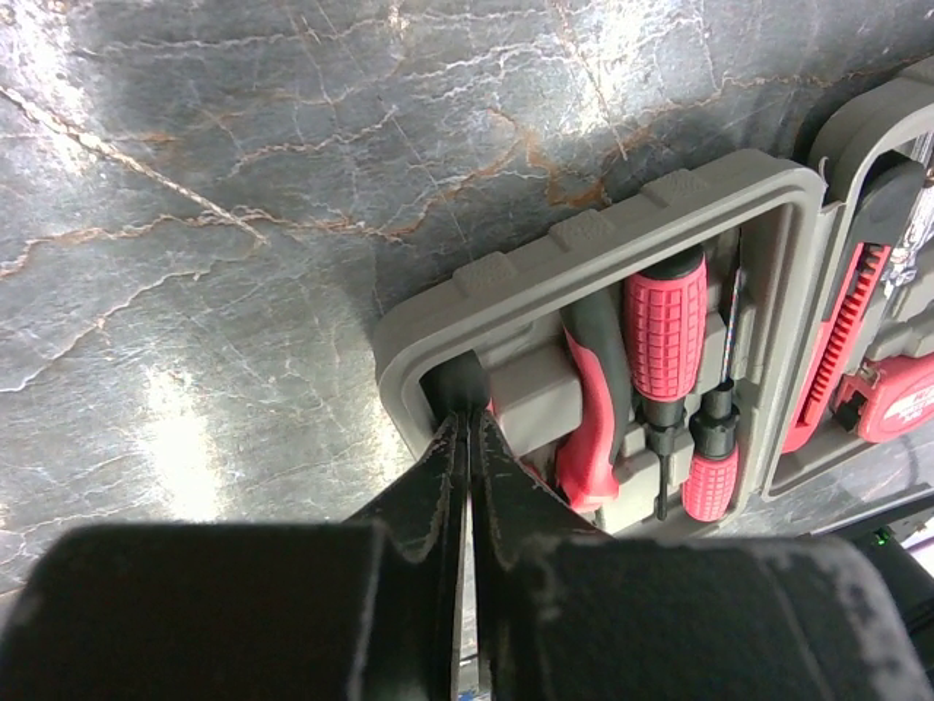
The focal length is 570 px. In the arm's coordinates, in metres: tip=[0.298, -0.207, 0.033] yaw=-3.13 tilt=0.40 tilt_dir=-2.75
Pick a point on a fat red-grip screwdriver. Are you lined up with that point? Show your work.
Fat red-grip screwdriver: pixel (666, 295)
Spot straight below the gripper: (435, 365)
Offset right in the picture ≈ 0.054 m
Offset up in the picture ≈ 0.027 m
Picture right, in the arm's axes = (cos(yaw), sin(yaw)) = (cos(-3.13), sin(-3.13)) = (-1.000, -0.012)
Picture up, in the arm's axes = (-sin(yaw), cos(yaw)) = (0.012, -1.000)
Move = offset right × picture right + offset up × picture up = 0.054 × (-1.000, -0.012) + 0.027 × (0.012, -1.000) = (-0.054, -0.028) m
Goal = tip + move = (0.298, -0.207) + (-0.054, -0.028) = (0.244, -0.235) m
Distance to move = √((-0.054)² + (-0.028)²) = 0.061 m
Lined up (within 0.02 m)? 0.061 ≥ 0.02, so no
